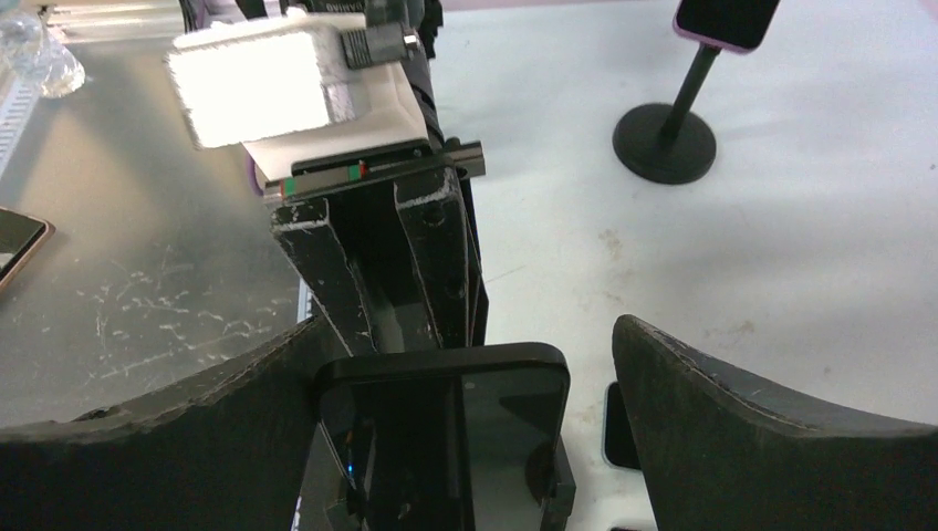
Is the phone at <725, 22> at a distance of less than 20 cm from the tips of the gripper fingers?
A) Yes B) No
B
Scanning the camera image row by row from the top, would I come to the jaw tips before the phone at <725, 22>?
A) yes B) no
B
